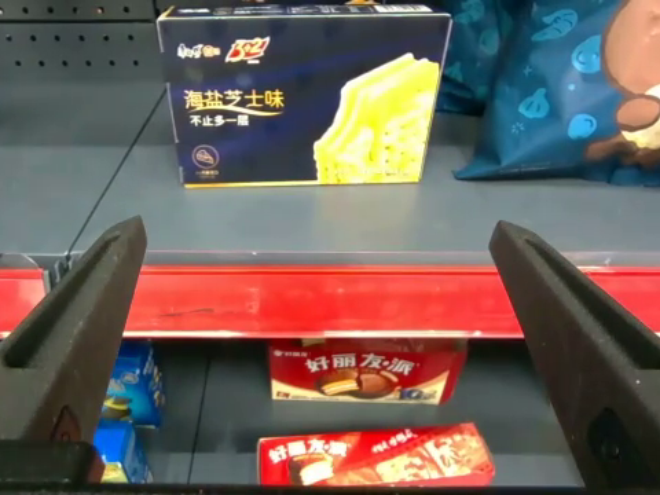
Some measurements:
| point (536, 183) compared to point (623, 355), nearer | Point (623, 355). |
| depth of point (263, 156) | 11.4 in. |
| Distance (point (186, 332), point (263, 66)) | 6.2 in. |
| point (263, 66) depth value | 10.0 in. |
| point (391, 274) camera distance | 9.7 in. |
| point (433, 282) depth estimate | 9.8 in. |
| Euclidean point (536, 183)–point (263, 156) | 7.6 in. |
